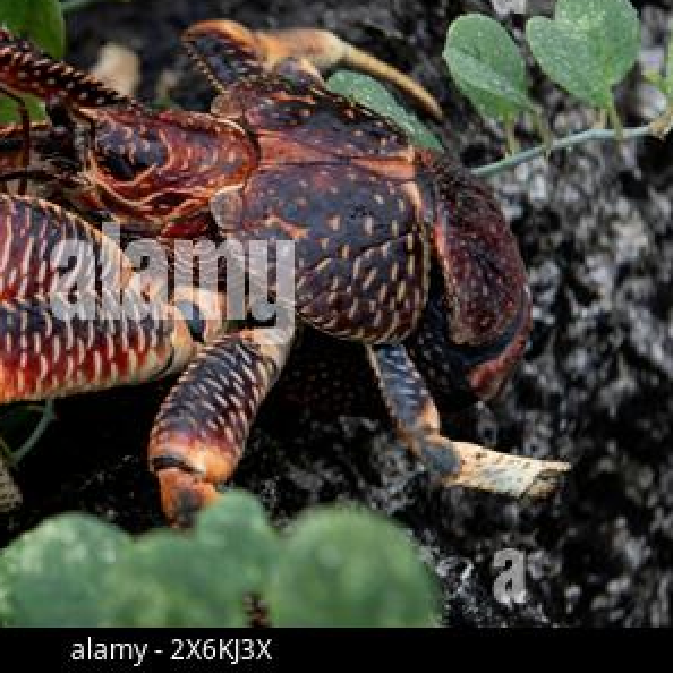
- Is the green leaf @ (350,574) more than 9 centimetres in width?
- no
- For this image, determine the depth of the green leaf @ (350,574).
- 73.5 centimetres
